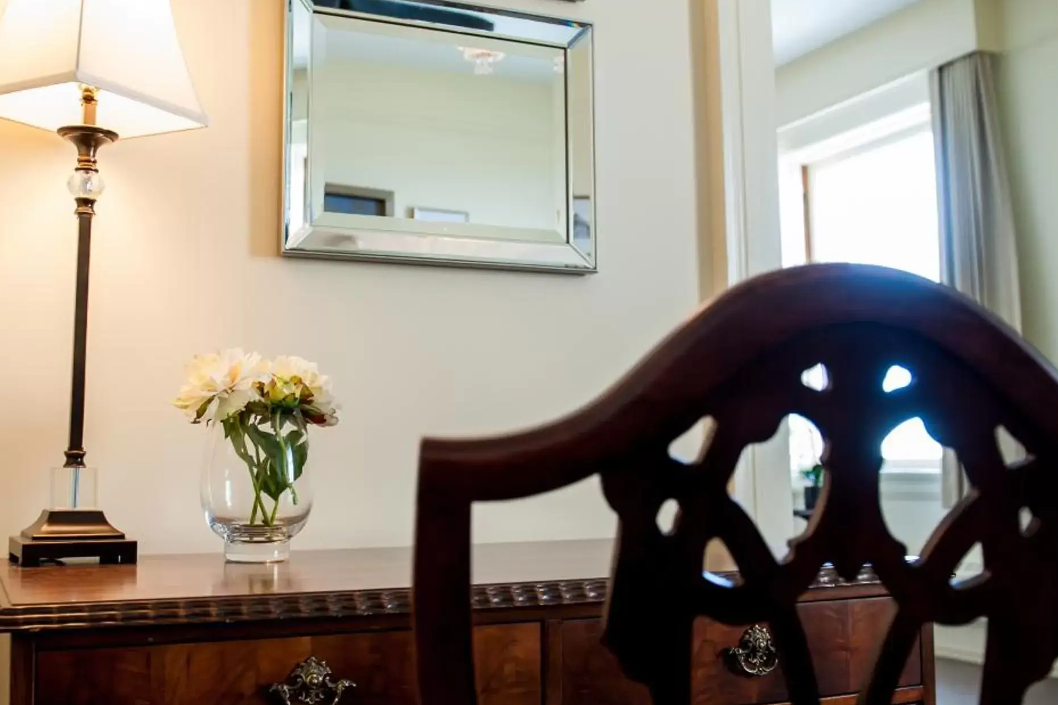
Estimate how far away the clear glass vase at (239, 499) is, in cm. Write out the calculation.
Endpoints: (227, 438), (227, 561)
Actual size: about 16.1 cm
Apparent size = 561 - 438 = 123 px
Focal length: about 1090 px
Depth = focal length * actual size / apparent size = 1090 * 16.1 / 123 = 142.7 cm
